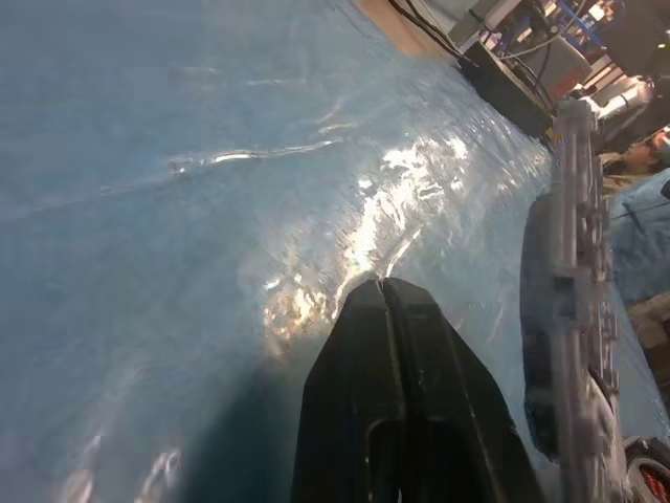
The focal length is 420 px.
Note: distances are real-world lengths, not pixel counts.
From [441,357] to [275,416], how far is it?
4.4 centimetres

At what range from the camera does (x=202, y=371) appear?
89mm

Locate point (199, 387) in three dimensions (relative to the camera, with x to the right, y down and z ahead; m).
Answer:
(-0.029, 0.028, 0.087)

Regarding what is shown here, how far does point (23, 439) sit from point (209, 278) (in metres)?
0.050

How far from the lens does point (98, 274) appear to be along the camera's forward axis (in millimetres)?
87

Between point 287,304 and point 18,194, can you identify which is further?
point 287,304

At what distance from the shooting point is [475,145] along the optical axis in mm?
362

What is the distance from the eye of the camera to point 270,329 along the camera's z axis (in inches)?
4.17

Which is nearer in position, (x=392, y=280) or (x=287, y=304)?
(x=392, y=280)

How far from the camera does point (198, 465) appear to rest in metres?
0.077

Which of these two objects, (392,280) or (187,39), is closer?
(392,280)

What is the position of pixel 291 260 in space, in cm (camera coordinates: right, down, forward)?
(-1.4, 0.2, 12.6)

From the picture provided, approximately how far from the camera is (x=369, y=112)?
0.241m

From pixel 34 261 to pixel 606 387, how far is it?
122 millimetres

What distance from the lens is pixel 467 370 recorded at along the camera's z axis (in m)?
0.068

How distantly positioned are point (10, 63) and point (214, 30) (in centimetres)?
10.3

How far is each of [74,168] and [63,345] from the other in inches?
1.81

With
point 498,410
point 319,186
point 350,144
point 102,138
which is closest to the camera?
point 498,410

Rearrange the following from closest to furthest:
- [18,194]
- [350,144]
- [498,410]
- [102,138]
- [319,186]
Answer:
[498,410]
[18,194]
[102,138]
[319,186]
[350,144]

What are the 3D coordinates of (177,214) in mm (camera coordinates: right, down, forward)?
(-43, -11, 110)

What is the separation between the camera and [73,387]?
0.073 meters

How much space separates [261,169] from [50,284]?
79 millimetres

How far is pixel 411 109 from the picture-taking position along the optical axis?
0.303 meters
